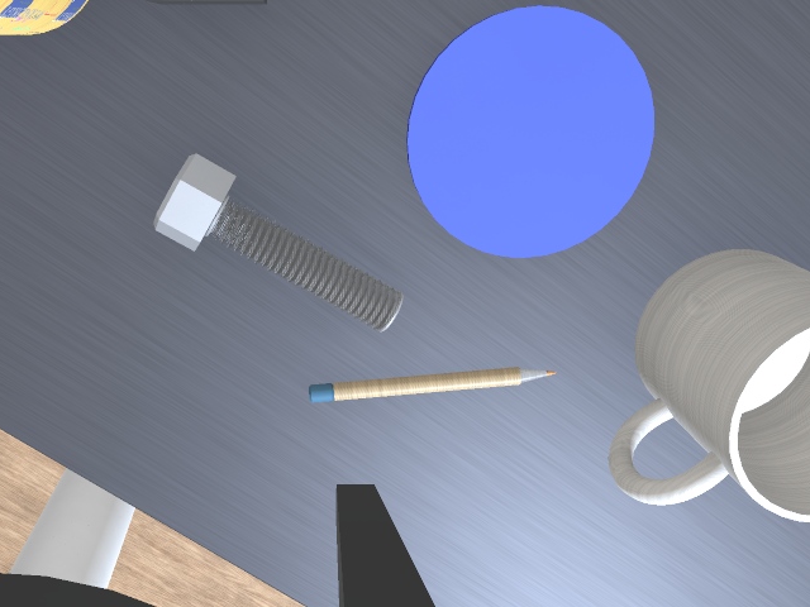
**how should the end effector move to reach the coaster at <530, 132>, relative to itself
I need it in centimetres.**
11.7 right; 4.6 up; 21.1 forward

**What is the full left/right, up/down, forward/back move of the jaws toward the bolt at <268, 244> (centimetres)?**
0.9 right; 0.3 up; 19.3 forward

**Are my fingertips within 40 cm of the mug at <786, 412>? Return a boolean.**
True

